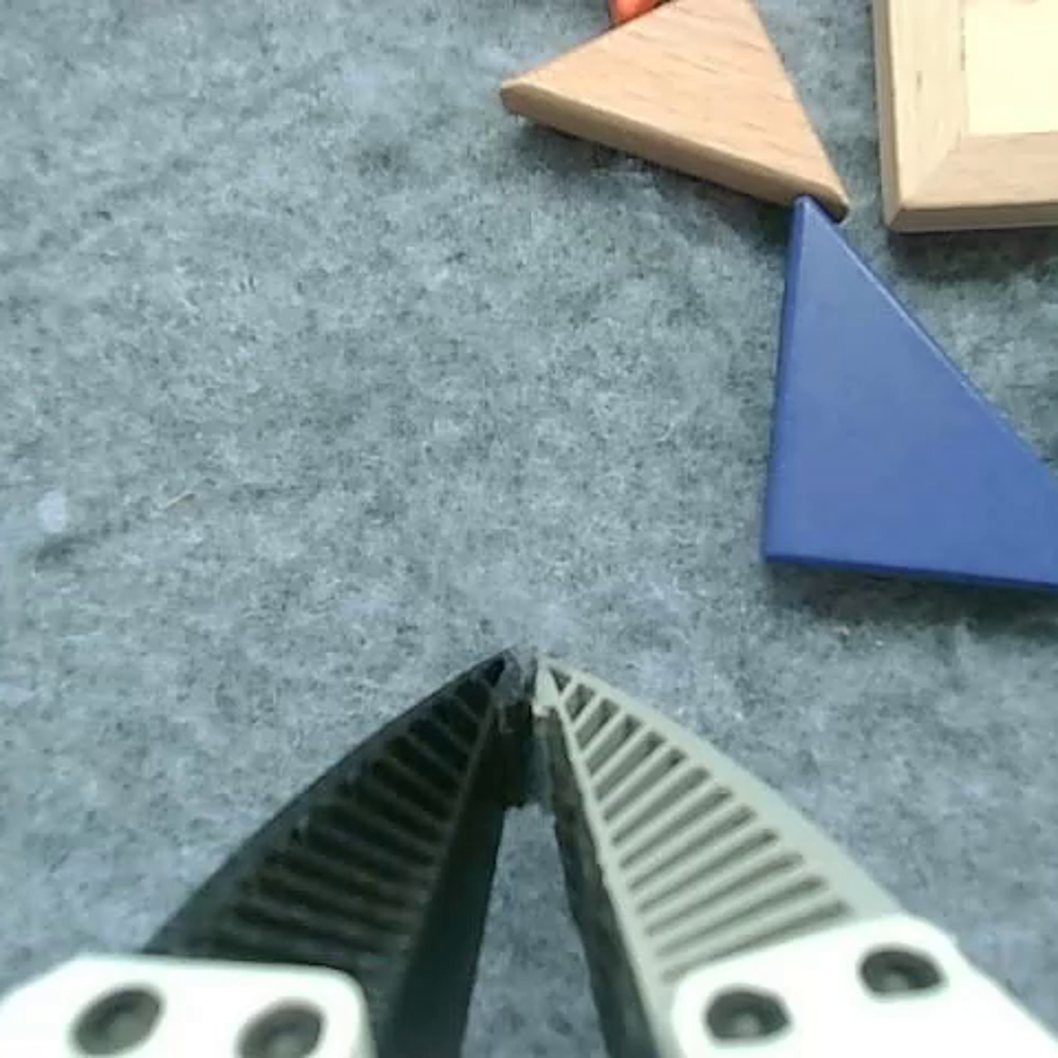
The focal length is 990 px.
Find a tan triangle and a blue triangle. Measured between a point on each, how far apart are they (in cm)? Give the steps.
Tan triangle: at (686, 89), depth ≈ 12.7 cm
Blue triangle: at (902, 474), depth ≈ 12.2 cm
Difference across the image ≈ 5.6 cm
Depth difference = 12.7 - 12.2 = 0.5 cm
Distance = sqrt(difference across the image^2 + depth difference^2) = sqrt(5.6^2 + 0.5^2) = 5.6 cm
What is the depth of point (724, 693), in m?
0.131
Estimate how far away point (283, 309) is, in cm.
13.8
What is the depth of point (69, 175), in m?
0.141
